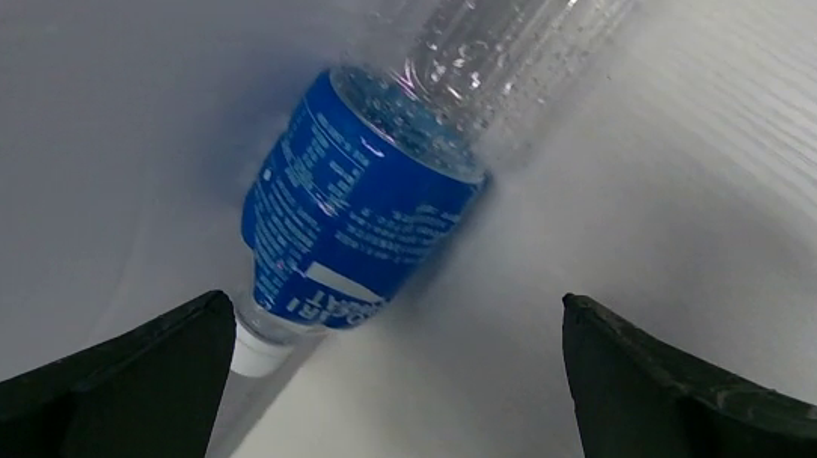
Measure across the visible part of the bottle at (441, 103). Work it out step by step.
Real size: about 6.5 cm
Edges: (358, 42), (517, 159)
Size in the image = sqrt((517 - 358)^2 + (159 - 42)^2) = 197 px
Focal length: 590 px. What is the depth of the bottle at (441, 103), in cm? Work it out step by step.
Distance from the camera = focal length * real size / size in the image = 590 * 6.5 / 197 = 19.5 cm
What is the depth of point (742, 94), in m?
0.16
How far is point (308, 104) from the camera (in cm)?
17.3
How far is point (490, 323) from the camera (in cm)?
20.6
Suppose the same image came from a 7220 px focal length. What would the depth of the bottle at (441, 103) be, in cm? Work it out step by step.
Distance from the camera = focal length * real size / size in the image = 7220 * 6.5 / 197 = 238.2 cm
